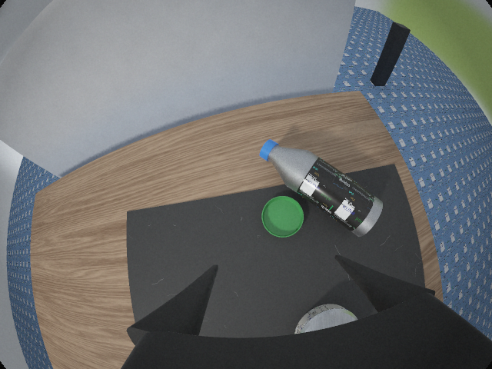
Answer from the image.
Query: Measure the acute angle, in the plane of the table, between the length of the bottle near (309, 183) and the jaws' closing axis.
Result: 41 degrees.
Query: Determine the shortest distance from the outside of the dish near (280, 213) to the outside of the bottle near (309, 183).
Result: 1.0 centimeters.
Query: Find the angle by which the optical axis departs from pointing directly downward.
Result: 22 degrees.
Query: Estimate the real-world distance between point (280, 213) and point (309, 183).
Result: 6.4 centimeters.
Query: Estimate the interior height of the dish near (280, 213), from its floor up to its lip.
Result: 0.8 centimeters.
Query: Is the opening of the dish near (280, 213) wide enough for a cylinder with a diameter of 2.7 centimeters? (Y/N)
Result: Y.
